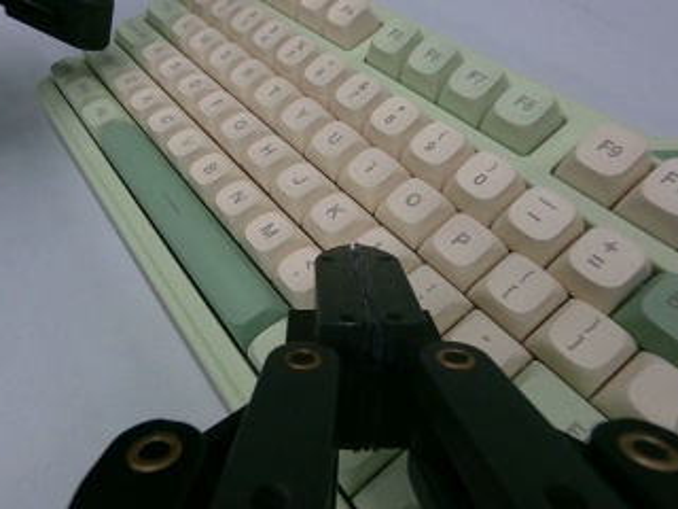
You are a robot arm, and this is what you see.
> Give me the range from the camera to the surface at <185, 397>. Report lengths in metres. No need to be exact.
0.15
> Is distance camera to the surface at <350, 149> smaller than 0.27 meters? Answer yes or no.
Yes.
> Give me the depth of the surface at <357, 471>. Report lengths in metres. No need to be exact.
0.09
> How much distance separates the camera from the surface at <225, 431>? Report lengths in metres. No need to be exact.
0.06
